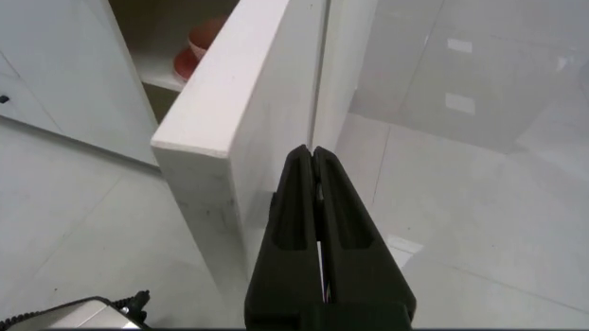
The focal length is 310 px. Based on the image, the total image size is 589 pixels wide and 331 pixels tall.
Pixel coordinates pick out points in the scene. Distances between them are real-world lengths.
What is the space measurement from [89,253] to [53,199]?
0.803ft

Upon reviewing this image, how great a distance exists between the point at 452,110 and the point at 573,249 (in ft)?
1.686

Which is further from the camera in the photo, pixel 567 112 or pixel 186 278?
pixel 567 112

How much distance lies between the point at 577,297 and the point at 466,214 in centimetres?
30.2

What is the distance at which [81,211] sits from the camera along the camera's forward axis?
88.6 cm

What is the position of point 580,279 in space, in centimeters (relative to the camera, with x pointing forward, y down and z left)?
(80.0, 29.3, -73.3)

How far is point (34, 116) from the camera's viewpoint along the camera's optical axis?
982 mm

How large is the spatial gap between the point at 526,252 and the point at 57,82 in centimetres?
130.3

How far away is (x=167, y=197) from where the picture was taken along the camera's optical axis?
2.996 ft

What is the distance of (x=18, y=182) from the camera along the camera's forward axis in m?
0.946

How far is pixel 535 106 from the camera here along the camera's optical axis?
3.112 ft

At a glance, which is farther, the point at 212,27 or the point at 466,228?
the point at 466,228

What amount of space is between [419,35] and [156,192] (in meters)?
0.909

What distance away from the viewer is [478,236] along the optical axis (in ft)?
2.838

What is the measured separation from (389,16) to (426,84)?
25.7 centimetres

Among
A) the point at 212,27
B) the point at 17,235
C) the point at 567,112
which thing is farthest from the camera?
the point at 567,112

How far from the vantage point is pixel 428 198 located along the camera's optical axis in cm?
94.0

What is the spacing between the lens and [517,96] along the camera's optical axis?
0.944 m

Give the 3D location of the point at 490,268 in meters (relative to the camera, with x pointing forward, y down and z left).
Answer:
(0.816, 0.271, -0.518)

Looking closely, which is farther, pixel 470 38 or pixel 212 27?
pixel 470 38

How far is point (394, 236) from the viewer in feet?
2.828

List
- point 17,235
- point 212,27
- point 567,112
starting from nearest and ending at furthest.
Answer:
point 212,27 < point 17,235 < point 567,112

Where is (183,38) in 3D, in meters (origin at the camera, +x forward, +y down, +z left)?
(0.719, -0.298, 0.261)
